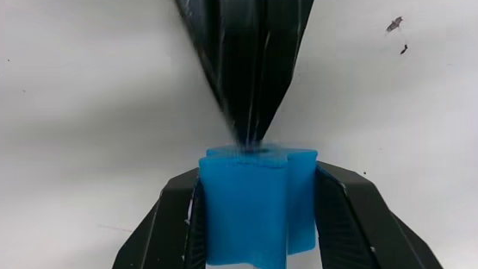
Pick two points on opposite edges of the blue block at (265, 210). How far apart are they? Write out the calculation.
True size ~ 2.9 cm
Edge pixels: (206, 209), (313, 211)
Size in pixels = sqrt((313 - 206)**2 + (211 - 209)**2) = 107 px
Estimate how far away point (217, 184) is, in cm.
8.4
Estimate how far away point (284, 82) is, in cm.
8.2
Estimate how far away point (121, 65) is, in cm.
10.3
